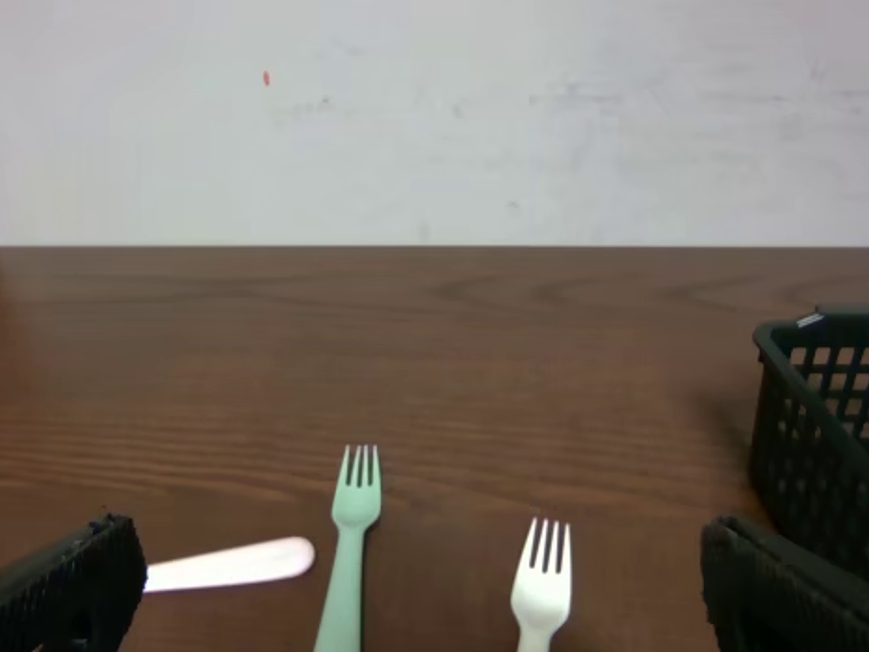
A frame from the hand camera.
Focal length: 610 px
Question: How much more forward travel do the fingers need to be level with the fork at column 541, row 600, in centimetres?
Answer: The remaining forward travel before the fingers are even with the fork at column 541, row 600 is 11.8 centimetres.

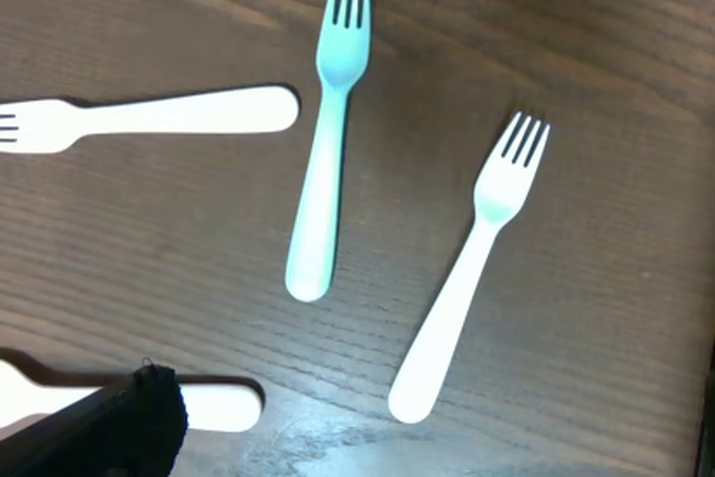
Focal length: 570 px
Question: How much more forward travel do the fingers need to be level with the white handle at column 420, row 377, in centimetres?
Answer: The remaining forward travel before the fingers are even with the white handle at column 420, row 377 is 14.2 centimetres.

